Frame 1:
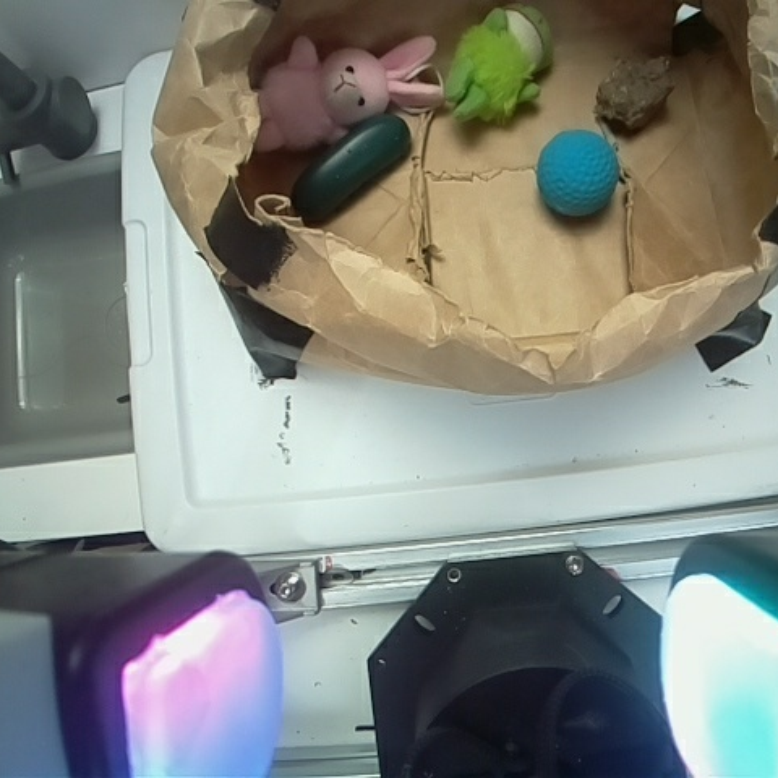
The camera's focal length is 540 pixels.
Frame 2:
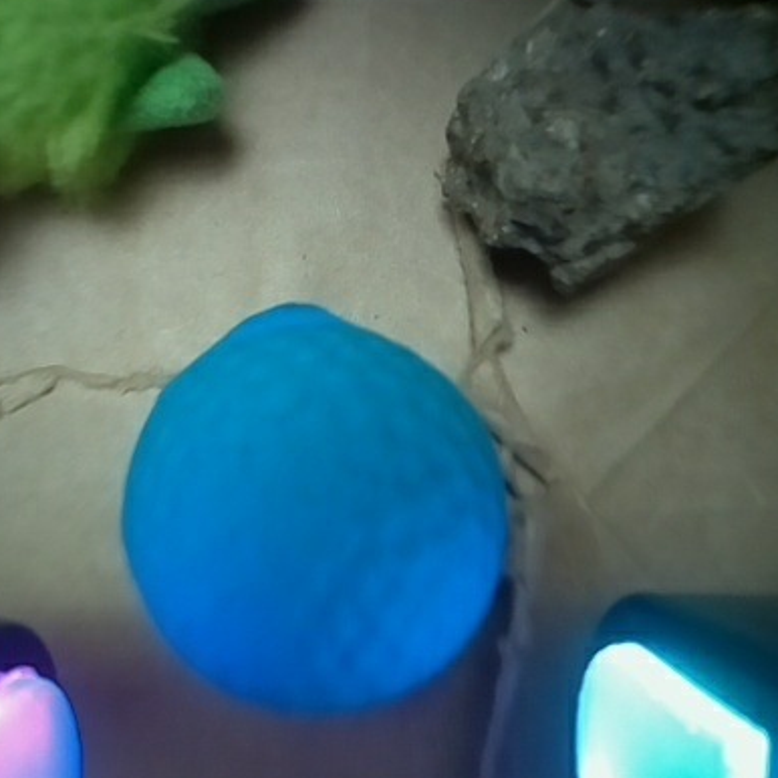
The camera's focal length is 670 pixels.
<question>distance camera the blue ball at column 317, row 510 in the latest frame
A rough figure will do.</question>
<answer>It's 57 millimeters away.</answer>
